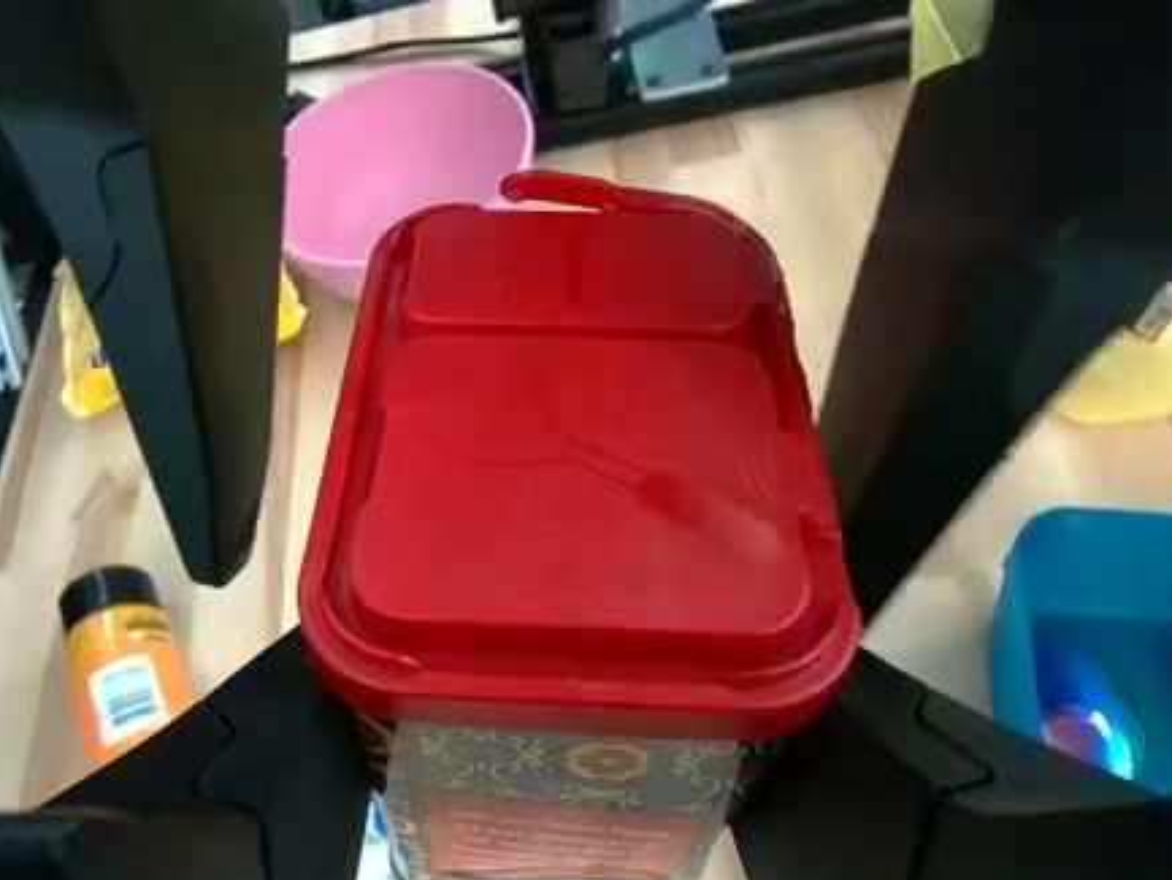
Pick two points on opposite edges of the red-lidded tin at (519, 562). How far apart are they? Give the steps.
Physical size: about 4.7 cm
Opposite edges: (300, 612), (831, 493)
Apparent size = sqrt((831 - 300)^2 + (612 - 493)^2) = 544 px
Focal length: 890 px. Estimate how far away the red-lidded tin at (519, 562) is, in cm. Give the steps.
Distance from the camera = focal length * physical size / apparent size = 890 * 4.7 / 544 = 7.7 cm
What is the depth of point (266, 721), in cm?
7.1
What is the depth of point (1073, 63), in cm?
7.2
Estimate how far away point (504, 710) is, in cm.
7.3
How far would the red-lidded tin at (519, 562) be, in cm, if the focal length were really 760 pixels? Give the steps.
Distance from the camera = focal length * physical size / apparent size = 760 * 4.7 / 544 = 6.6 cm
